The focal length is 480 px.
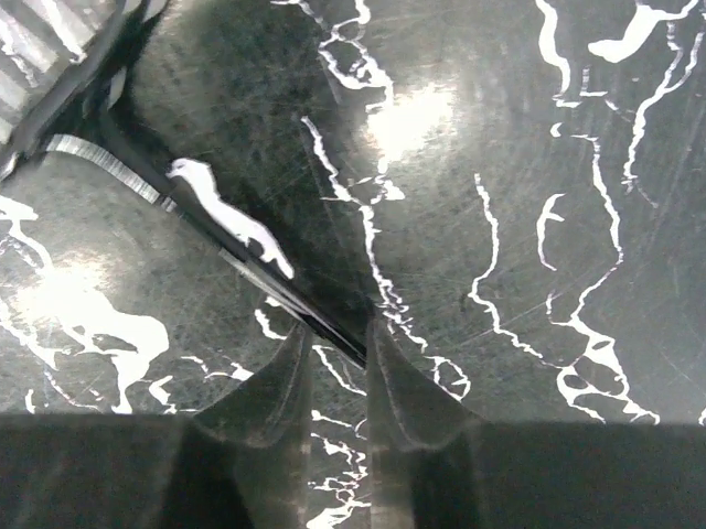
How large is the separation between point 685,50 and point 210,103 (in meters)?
0.116

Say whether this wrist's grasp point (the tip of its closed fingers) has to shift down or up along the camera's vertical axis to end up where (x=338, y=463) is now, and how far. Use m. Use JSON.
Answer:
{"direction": "down", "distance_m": 0.061}

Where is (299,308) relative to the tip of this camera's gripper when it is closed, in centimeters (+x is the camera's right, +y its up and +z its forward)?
(-1.3, 0.8, -0.1)

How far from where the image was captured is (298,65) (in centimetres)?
10.9

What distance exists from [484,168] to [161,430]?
0.114 m

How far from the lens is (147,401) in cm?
16.3

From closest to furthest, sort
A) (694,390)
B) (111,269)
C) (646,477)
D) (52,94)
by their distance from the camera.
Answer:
(646,477) → (52,94) → (111,269) → (694,390)

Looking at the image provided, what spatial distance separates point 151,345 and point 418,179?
3.82 inches

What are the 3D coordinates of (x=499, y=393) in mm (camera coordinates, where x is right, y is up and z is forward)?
(56, -50, 183)

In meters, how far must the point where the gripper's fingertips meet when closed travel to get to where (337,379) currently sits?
0.028

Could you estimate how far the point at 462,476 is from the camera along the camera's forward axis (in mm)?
35

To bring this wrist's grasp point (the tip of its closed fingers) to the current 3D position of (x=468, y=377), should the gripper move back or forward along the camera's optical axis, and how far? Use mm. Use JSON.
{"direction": "forward", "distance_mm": 27}

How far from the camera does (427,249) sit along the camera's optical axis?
142mm

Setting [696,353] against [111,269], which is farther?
[696,353]

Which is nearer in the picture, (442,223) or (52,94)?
(52,94)

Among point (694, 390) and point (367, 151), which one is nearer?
point (367, 151)

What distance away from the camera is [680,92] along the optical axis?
0.405 feet

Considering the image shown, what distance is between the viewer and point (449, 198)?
133mm

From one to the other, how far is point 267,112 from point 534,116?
0.067 metres

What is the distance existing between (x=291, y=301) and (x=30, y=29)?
0.091 meters

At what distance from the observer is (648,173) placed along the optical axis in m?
0.136

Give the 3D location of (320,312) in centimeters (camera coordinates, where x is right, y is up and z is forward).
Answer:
(-1.0, -1.5, 15.0)

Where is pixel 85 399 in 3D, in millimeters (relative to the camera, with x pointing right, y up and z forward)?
(-91, -46, 159)

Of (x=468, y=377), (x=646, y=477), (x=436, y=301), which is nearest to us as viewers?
(x=646, y=477)

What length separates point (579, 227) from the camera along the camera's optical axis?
0.144 metres

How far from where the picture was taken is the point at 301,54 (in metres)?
0.107

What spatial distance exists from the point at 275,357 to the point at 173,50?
0.071m
